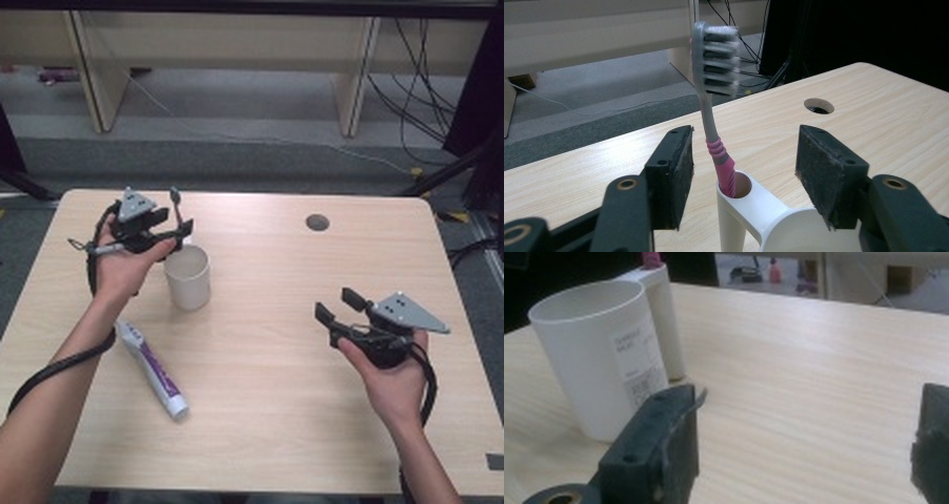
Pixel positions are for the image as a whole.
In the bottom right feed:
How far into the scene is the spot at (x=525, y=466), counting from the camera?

around 32.2 cm

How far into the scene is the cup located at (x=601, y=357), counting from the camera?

around 28.9 cm

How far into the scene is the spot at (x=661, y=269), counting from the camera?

around 34.5 cm

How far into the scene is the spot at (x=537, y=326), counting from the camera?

around 28.8 cm

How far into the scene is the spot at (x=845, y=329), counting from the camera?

around 43.7 cm

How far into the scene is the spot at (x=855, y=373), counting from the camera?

around 35.7 cm

